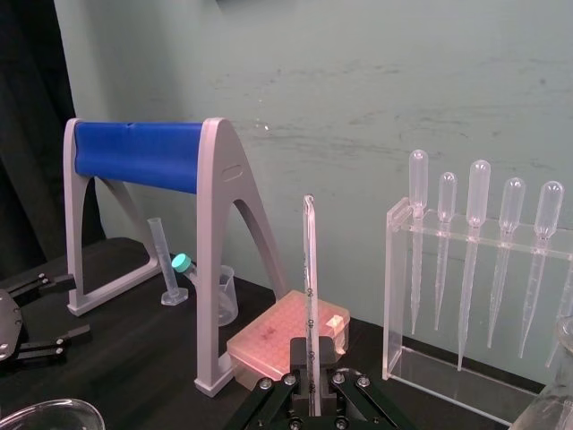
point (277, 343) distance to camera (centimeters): 36.3
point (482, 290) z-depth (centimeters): 60.5
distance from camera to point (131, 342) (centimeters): 46.5
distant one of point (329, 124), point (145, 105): point (145, 105)
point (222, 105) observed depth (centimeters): 82.9
